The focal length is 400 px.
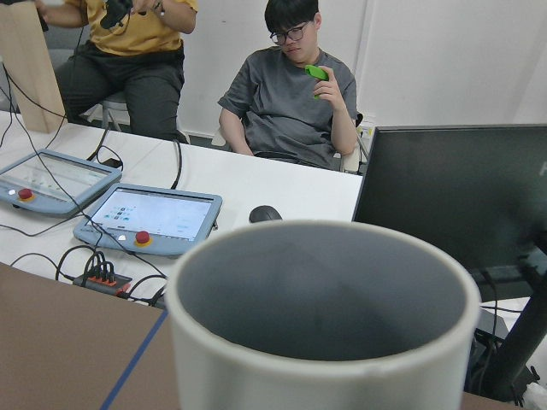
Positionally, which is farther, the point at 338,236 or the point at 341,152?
the point at 341,152

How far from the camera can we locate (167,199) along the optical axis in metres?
0.999

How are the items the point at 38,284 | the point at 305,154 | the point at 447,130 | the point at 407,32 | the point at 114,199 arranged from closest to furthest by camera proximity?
the point at 447,130, the point at 38,284, the point at 114,199, the point at 305,154, the point at 407,32

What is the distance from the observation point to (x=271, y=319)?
0.148 m

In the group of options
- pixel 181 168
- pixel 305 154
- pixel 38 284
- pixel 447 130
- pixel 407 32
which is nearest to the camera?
pixel 447 130

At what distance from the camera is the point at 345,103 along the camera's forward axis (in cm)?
155.0

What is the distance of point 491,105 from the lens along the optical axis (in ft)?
7.005

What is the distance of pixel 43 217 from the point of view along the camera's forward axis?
37.78 inches

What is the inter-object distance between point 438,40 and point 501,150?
72.87 inches

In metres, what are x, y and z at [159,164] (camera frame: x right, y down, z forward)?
(-0.346, -0.118, 1.188)

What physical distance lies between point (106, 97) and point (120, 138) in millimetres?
470

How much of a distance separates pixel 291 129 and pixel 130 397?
3.768 ft

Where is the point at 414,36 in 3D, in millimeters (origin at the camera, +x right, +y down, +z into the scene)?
(723, -868, 2046)

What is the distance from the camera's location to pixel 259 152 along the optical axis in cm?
152.4

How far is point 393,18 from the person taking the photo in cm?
202.1

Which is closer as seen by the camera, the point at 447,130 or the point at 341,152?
the point at 447,130

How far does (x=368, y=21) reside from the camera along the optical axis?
205.5 centimetres

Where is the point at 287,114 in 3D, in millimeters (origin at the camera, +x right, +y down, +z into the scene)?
(50, -348, 1532)

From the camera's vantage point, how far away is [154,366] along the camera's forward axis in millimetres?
560

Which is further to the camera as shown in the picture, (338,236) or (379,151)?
(379,151)

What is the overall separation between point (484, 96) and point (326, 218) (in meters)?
1.610

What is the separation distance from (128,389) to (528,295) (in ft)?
2.049

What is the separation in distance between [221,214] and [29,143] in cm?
72.2
